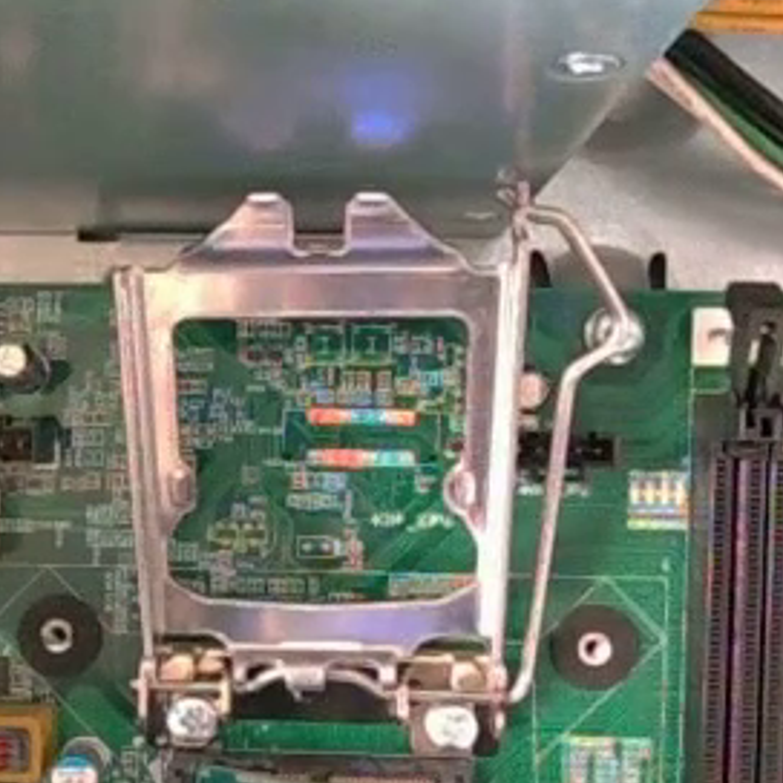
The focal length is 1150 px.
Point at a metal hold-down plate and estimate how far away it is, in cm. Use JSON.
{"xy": [211, 646], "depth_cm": 15.7}
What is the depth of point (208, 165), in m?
0.129
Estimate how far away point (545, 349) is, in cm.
15.7
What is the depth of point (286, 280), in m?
0.134
